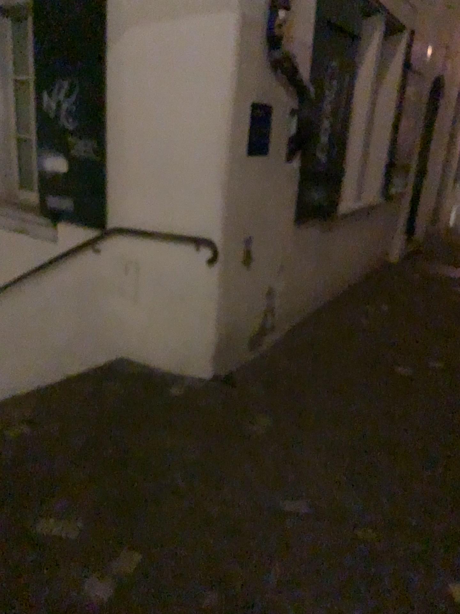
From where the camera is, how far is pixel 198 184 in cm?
287

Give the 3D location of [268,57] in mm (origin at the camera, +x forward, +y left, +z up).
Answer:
(2795, -212, 1309)

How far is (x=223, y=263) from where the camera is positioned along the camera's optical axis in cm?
297

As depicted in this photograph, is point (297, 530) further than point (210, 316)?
No

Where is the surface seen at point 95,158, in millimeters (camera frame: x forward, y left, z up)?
(3199, 823, 876)

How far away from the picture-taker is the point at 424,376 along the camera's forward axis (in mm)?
3525

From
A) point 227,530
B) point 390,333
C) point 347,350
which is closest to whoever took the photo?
point 227,530

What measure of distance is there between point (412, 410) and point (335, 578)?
1.48 metres

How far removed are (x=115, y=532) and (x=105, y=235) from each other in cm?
196

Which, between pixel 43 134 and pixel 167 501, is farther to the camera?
pixel 43 134

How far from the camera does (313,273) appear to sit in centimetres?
431

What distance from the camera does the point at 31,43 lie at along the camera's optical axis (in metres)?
3.36

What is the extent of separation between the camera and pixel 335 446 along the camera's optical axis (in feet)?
8.48

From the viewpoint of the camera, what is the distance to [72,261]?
362 cm

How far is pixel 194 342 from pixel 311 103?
178 cm

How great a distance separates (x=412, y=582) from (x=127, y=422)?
1.52m

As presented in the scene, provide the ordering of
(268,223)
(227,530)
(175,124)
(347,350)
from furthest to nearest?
(347,350) → (268,223) → (175,124) → (227,530)

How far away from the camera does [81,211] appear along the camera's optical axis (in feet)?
11.0

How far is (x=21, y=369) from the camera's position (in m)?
4.22

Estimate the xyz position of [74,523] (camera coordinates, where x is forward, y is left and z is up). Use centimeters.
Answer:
(197, 59, -85)

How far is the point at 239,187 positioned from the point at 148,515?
176 centimetres

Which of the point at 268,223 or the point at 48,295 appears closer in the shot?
the point at 268,223

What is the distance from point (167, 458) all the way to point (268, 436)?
533mm
